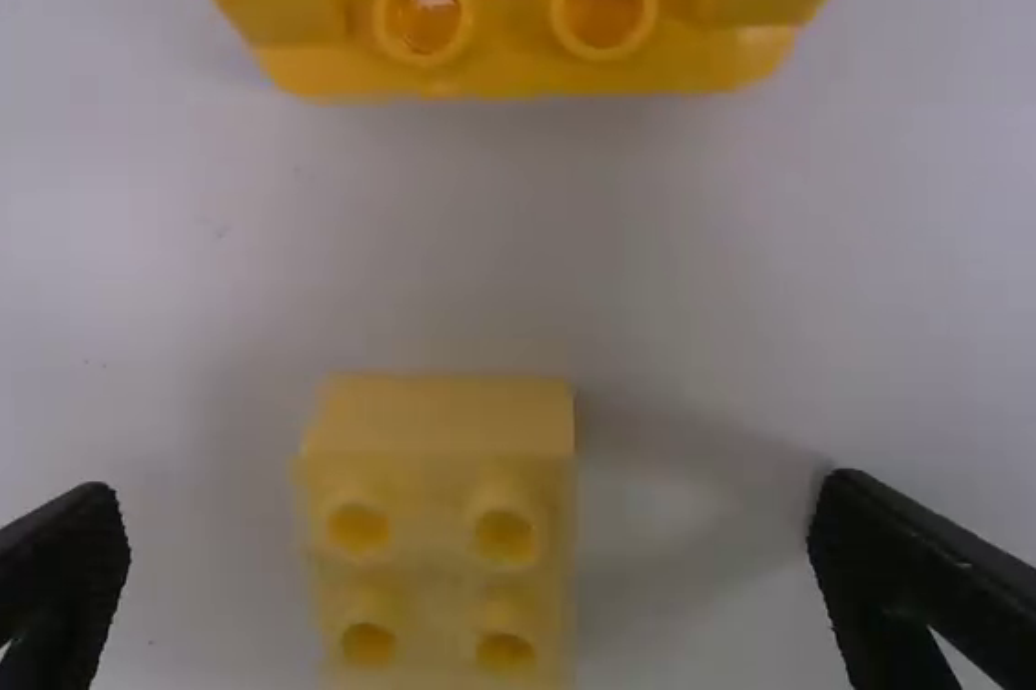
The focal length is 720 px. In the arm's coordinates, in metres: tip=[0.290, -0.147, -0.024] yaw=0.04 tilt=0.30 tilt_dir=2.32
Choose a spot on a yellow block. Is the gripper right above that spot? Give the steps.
Yellow block: at (436, 443)
Going straight down, the gripper lands at: (469, 516)
Offset right in the image: about -0.002 m
Offset up in the image: about 0.015 m
Image right, in the arm's axes = (cos(yaw), sin(yaw)) = (cos(0.04), sin(0.04)) = (0.999, 0.040)
Image up, in the arm's axes = (-sin(yaw), cos(yaw)) = (-0.040, 0.999)
Move = offset right * image right + offset up * image up = -0.002 * (0.999, 0.040) + 0.015 * (-0.040, 0.999) = (-0.003, 0.015) m
Target = tip + move = (0.290, -0.147) + (-0.003, 0.015) = (0.287, -0.132) m
Length of the move = sqrt((-0.003)^2 + 0.015^2) = 0.015 m
Lined up (within 0.02 m)? 0.015 < 0.02, so yes
